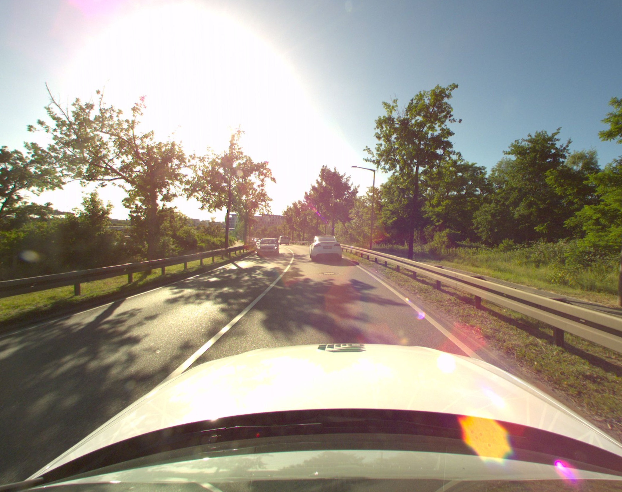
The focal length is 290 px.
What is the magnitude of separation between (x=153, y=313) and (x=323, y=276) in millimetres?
6042

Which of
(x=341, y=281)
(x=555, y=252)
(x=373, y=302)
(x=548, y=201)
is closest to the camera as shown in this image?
(x=373, y=302)

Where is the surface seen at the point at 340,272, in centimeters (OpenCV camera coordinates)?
(130, 110, 1200)

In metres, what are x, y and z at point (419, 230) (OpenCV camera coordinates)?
(12.95, -1.77, 32.59)

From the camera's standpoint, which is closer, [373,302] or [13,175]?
[373,302]

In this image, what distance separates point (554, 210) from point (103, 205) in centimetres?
2754

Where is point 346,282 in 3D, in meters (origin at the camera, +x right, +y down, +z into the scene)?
(1.24, 1.19, 9.41)

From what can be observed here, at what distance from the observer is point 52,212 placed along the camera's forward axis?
17605 millimetres

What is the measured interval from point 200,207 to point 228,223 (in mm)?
2377

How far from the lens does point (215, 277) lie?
38.1 ft

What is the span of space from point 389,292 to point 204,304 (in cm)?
463

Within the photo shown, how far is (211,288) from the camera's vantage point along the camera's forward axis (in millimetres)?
9181

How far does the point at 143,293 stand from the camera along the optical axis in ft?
27.9

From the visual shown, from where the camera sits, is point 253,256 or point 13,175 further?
point 253,256

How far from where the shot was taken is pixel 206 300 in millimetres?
7409

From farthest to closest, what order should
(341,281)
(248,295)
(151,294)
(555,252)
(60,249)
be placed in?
(555,252) → (60,249) → (341,281) → (151,294) → (248,295)

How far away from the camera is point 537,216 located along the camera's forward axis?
23.4 metres

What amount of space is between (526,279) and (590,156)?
97.4ft

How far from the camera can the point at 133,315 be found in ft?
20.5

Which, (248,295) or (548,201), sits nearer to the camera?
(248,295)

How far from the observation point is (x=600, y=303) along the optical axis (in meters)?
6.19

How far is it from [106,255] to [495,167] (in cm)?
3832

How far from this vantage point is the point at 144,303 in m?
7.29
